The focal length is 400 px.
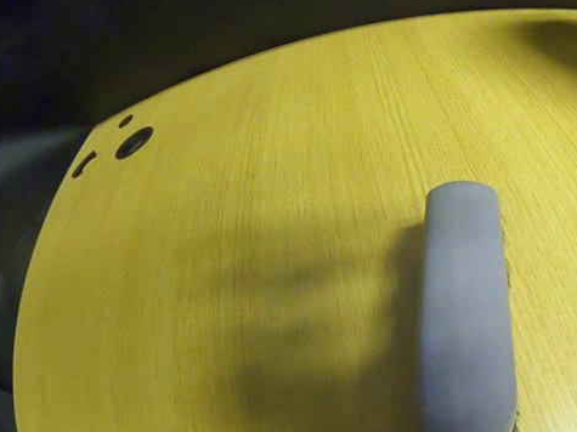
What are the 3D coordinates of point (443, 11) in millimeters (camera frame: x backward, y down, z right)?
(-389, -290, 146)

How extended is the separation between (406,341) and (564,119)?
21.7 cm

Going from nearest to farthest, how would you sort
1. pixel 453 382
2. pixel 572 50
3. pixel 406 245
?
pixel 453 382
pixel 406 245
pixel 572 50

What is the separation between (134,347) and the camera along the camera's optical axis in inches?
9.02

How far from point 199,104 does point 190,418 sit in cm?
32.4

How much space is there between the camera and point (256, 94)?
36.6cm

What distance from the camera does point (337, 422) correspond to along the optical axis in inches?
6.12

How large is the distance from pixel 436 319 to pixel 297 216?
0.14 meters

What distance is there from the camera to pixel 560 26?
1.060 feet

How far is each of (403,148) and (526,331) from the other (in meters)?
0.16

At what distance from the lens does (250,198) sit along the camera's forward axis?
27.0cm

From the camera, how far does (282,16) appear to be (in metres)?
0.38

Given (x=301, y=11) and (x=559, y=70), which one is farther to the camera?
(x=301, y=11)

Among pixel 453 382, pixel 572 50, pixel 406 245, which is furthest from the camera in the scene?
pixel 572 50

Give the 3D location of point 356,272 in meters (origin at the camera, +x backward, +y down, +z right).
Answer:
(-0.203, 0.034, 0.036)

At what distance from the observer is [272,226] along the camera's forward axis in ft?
0.81

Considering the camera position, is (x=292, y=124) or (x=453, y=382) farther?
(x=292, y=124)

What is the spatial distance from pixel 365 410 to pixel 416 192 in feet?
0.47

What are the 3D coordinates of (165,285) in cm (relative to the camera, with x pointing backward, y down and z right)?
(-25.0, 4.6, -8.5)

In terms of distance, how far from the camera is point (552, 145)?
0.21 metres

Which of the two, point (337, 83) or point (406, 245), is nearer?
point (406, 245)

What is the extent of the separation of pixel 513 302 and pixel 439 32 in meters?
0.34

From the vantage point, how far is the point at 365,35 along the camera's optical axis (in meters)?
0.39
